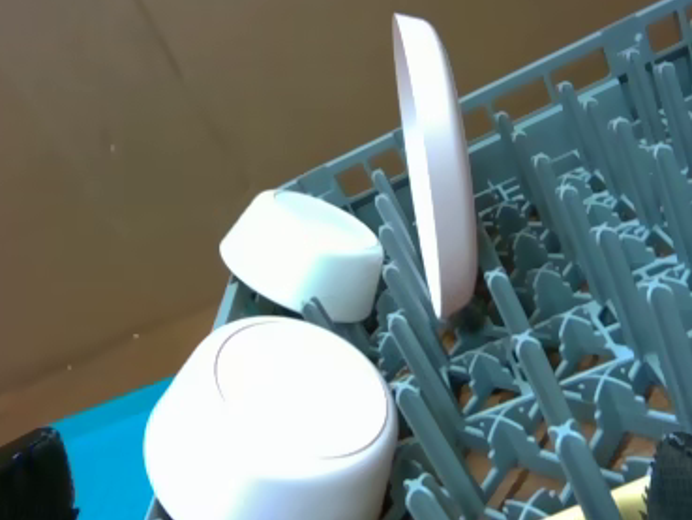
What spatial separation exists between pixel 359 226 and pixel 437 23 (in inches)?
8.80

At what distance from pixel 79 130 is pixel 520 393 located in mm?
484

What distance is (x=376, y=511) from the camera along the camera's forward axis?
28.1 centimetres

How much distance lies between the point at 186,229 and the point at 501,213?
33.8 centimetres

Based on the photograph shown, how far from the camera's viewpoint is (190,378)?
277 millimetres

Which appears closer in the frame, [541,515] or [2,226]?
[541,515]

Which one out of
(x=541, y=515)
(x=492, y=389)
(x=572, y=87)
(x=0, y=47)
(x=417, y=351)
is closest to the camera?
(x=541, y=515)

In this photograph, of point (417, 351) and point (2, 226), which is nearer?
point (417, 351)

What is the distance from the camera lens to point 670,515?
0.090 meters

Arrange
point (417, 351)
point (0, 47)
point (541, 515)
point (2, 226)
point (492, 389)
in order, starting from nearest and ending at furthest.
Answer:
point (541, 515) → point (417, 351) → point (492, 389) → point (0, 47) → point (2, 226)

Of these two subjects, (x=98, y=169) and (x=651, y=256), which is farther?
(x=98, y=169)

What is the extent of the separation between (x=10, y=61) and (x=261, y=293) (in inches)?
14.77

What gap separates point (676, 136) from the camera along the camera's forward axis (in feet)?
1.445

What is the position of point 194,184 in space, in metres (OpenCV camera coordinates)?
(-0.154, -0.077, 0.621)

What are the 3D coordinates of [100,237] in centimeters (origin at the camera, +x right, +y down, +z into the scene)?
(-26.1, -2.4, 65.1)

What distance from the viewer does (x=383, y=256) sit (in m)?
0.428

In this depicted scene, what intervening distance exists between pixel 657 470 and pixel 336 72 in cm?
51.9

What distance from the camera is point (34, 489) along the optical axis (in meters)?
0.087

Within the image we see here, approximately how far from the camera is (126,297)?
687 millimetres

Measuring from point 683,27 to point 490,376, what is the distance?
1.109 feet

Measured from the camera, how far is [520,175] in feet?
1.650

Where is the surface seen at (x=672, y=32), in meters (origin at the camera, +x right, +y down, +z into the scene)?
(0.267, -0.186, 0.484)

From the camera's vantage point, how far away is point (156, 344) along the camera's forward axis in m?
0.662
